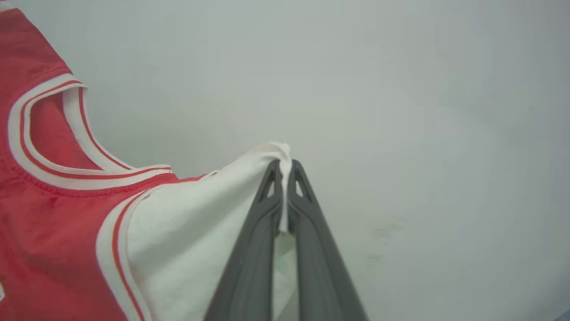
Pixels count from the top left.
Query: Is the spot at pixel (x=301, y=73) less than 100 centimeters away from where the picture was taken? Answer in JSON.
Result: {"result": true}
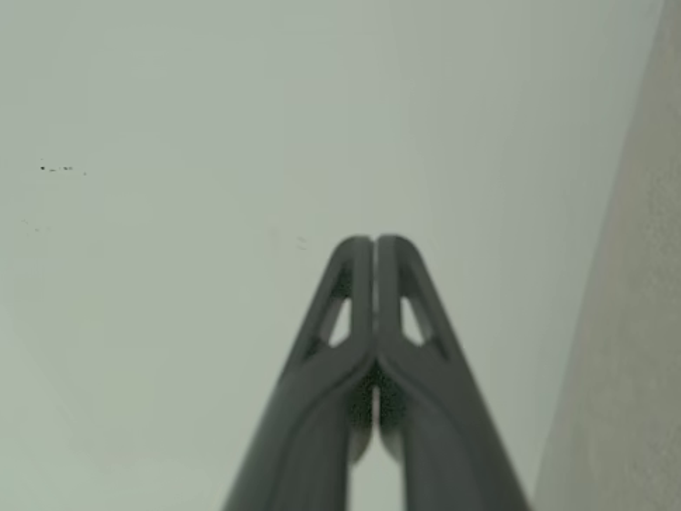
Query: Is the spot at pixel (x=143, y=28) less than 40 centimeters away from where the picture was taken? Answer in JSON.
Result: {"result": false}
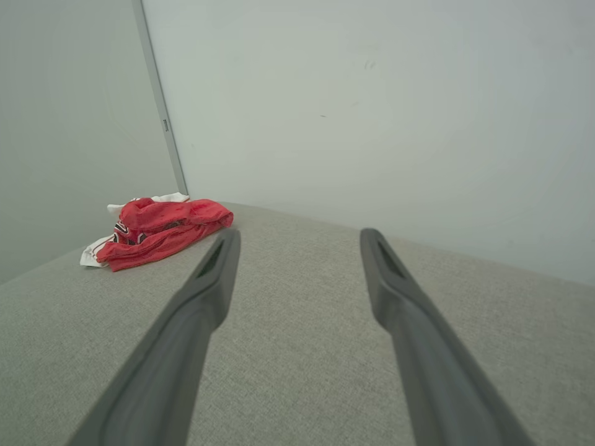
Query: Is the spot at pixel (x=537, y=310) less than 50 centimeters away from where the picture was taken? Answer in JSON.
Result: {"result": true}
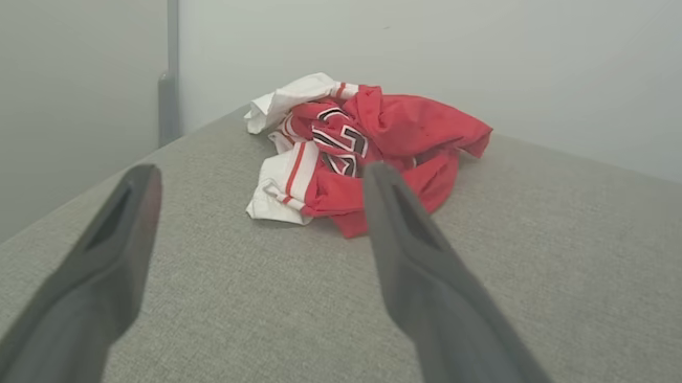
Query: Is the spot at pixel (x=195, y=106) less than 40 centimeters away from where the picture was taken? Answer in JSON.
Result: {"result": false}
